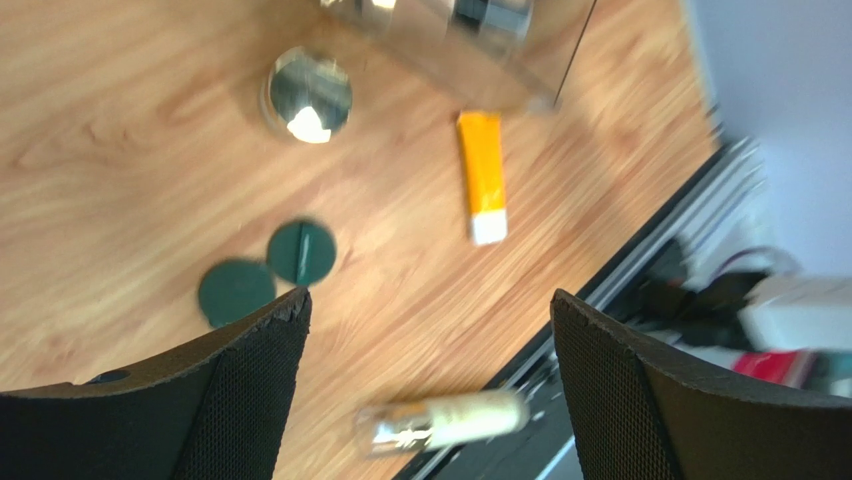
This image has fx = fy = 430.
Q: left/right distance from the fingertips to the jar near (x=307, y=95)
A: 0.082 meters to the left
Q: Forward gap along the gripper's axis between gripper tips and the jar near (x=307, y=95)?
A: 0.171 meters
